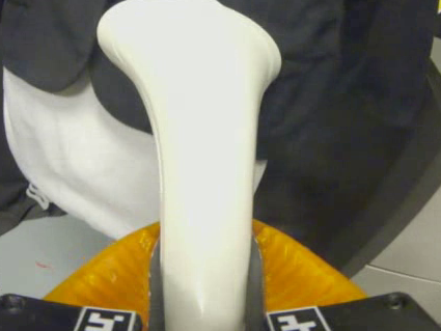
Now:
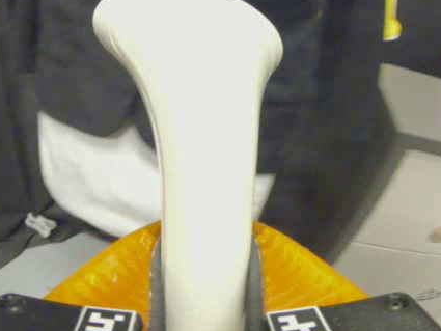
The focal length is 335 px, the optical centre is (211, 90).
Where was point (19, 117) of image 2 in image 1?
hidden
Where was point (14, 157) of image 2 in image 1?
hidden
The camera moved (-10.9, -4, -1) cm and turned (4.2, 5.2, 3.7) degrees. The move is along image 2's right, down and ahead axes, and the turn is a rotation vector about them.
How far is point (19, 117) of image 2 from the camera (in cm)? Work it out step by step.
Same point in image 1: hidden, so can't triangulate
Depth ≈ 76.4 cm
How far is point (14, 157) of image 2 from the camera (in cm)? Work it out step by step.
Same point in image 1: hidden, so can't triangulate
Depth ≈ 77.9 cm
